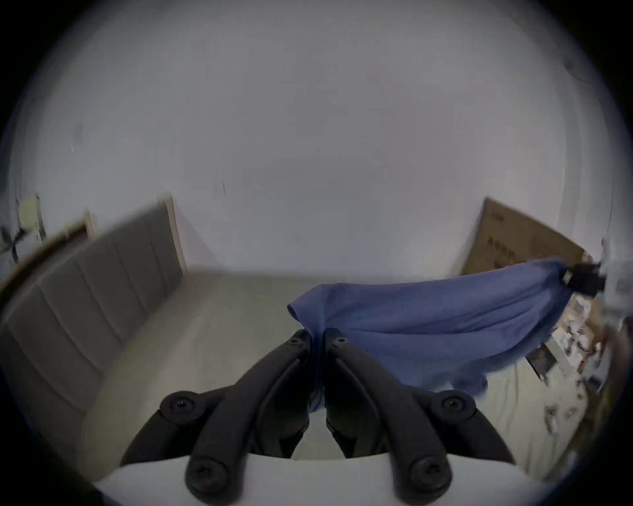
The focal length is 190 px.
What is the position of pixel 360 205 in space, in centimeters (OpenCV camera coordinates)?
(17.0, -19.2, 70.7)

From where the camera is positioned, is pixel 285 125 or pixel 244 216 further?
pixel 244 216

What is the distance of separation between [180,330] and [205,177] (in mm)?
583

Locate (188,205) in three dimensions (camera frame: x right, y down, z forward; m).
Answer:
(-0.565, -0.214, 0.681)

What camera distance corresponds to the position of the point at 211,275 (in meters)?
0.774

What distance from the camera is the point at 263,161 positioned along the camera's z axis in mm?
624

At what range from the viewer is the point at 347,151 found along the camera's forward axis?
24.20 inches

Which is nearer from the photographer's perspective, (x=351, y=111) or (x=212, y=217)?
(x=351, y=111)

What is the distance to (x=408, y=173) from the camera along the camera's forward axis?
25.48 inches

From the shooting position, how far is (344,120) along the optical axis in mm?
560

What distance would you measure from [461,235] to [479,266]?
201 mm

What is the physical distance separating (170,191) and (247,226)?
41.3 cm

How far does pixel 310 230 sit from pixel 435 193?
0.568m

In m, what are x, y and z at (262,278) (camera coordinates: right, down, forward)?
(-0.236, 0.107, 0.789)

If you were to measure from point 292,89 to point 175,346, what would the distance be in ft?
3.082

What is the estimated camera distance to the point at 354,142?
598 mm

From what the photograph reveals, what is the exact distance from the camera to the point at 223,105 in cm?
51.0

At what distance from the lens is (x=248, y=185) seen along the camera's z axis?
662 millimetres

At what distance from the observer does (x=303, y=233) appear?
75.6 centimetres

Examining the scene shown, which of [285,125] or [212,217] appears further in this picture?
[212,217]

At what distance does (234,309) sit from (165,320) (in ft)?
0.899
